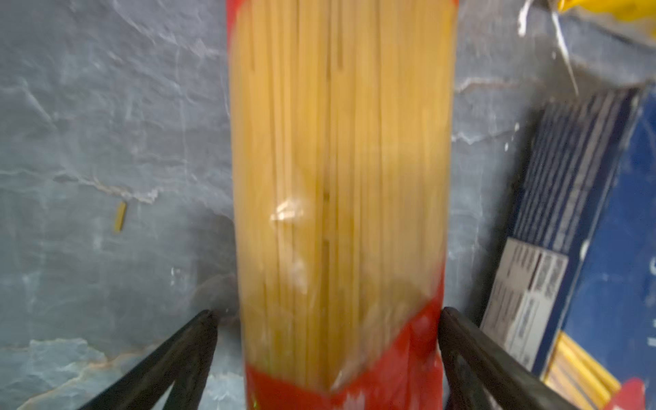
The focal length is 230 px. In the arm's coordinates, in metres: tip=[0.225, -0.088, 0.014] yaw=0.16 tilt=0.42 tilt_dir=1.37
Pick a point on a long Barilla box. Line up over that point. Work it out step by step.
Long Barilla box: pixel (570, 316)
Going straight down, the gripper lands at: (326, 327)
Gap right in the picture ≈ 0.085 m
Gap up in the picture ≈ 0.011 m
Picture right, in the arm's axes = (cos(yaw), sin(yaw)) = (cos(0.16), sin(0.16)) = (0.987, 0.159)
Picture up, in the arm's axes = (-sin(yaw), cos(yaw)) = (-0.159, 0.987)
Move = gap right * picture right + gap up * picture up = 0.085 * (0.987, 0.159) + 0.011 * (-0.159, 0.987) = (0.082, 0.024) m
Goal = tip + move = (0.225, -0.088) + (0.082, 0.024) = (0.307, -0.064) m
Length of the move = sqrt(0.082^2 + 0.024^2) = 0.085 m
Lined up already (within 0.02 m)? 0.085 >= 0.02, so no
